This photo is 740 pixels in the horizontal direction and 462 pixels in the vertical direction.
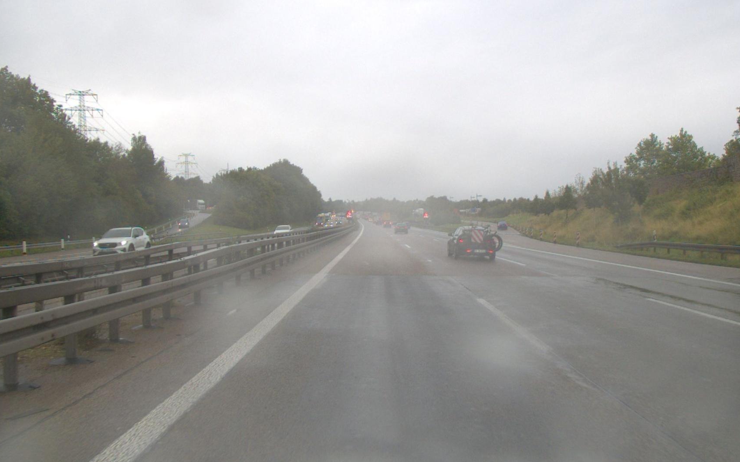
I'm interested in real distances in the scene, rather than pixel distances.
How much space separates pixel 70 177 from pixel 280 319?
74572mm

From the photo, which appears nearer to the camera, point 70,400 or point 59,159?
point 70,400

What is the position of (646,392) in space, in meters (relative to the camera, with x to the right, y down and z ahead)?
(2.49, 1.39, 6.28)

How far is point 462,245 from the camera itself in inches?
1167

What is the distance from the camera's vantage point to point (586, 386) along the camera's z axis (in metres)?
6.36

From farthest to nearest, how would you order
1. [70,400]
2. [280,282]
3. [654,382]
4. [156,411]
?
[280,282], [654,382], [70,400], [156,411]

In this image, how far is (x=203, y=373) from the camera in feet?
23.4

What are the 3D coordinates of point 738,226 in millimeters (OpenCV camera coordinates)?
(18863, -192, 35382)

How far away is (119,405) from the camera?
5.96 meters

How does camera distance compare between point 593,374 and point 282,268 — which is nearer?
point 593,374

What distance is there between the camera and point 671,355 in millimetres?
7877

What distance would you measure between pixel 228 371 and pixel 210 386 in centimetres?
79

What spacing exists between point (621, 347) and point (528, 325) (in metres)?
1.94

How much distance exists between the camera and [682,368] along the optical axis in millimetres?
7152

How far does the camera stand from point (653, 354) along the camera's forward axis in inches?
314

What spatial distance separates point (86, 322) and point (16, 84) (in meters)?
83.7

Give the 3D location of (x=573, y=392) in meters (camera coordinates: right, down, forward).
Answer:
(1.83, 1.38, 6.26)

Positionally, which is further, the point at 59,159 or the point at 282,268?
the point at 59,159

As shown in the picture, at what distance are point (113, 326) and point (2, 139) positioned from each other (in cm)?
7200

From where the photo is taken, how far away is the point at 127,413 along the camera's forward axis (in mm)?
5566

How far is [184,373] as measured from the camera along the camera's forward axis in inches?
279

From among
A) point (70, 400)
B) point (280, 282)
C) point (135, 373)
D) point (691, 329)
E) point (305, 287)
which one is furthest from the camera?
point (280, 282)

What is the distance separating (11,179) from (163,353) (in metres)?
67.6
